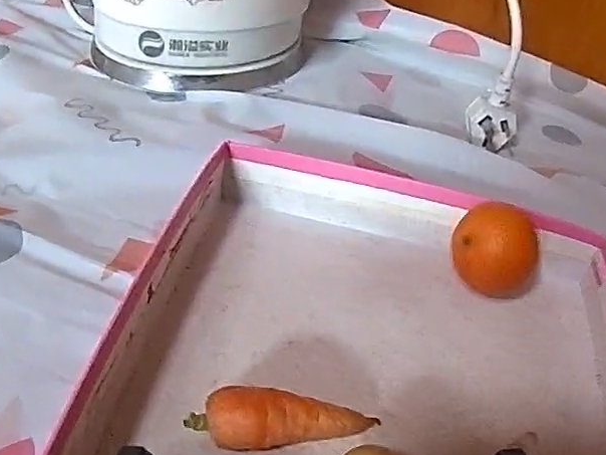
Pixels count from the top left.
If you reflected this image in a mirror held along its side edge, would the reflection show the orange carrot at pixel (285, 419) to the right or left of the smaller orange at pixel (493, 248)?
Right
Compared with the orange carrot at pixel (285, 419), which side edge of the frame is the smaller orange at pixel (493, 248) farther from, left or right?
Left
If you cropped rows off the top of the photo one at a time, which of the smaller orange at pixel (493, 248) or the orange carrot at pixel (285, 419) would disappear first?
The smaller orange
